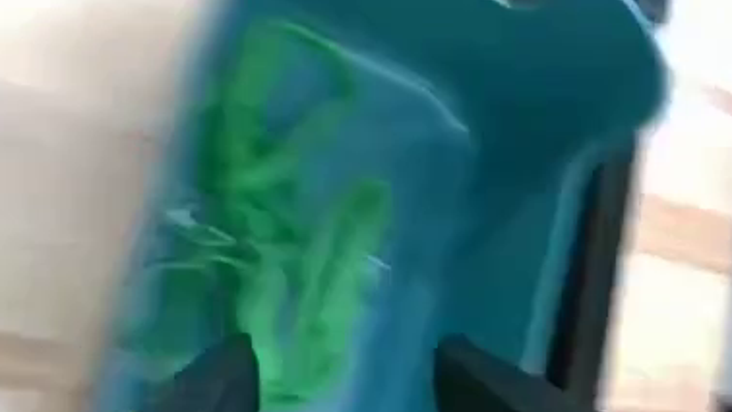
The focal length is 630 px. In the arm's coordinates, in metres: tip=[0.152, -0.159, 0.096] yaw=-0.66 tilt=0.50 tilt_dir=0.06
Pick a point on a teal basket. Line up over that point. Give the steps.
Teal basket: at (407, 111)
Going straight down, the gripper lands at: (200, 302)
Offset right in the picture ≈ 0.082 m
Offset up in the picture ≈ 0.072 m
Picture right, in the arm's axes = (cos(yaw), sin(yaw)) = (cos(-0.66), sin(-0.66)) = (0.790, -0.613)
Picture up, in the arm's axes = (-sin(yaw), cos(yaw)) = (0.613, 0.790)
Move = offset right × picture right + offset up × picture up = 0.082 × (0.790, -0.613) + 0.072 × (0.613, 0.790) = (0.109, 0.007) m
New position = tip + move = (0.152, -0.159) + (0.109, 0.007) = (0.261, -0.152) m
Length of the move = √(0.109² + 0.007²) = 0.109 m
Lined up before the move (within 0.02 m)? 0.109 ≥ 0.02, so no
